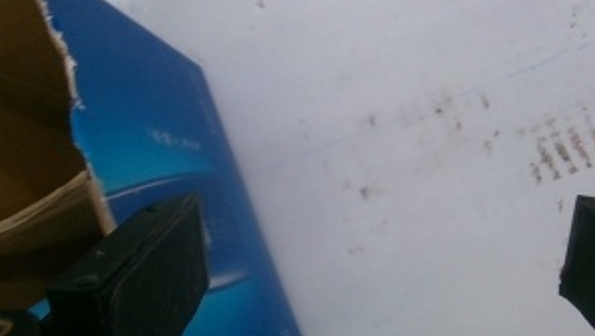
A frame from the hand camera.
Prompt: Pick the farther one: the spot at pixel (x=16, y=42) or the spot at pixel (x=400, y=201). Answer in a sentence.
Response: I'd go with the spot at pixel (x=400, y=201).

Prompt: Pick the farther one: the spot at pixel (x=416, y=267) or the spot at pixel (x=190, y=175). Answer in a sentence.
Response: I'd go with the spot at pixel (x=416, y=267).

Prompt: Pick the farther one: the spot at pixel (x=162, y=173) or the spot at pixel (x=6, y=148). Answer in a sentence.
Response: I'd go with the spot at pixel (x=6, y=148).

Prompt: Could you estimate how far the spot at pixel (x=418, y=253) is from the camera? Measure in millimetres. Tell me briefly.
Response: Looks like 292 millimeters.

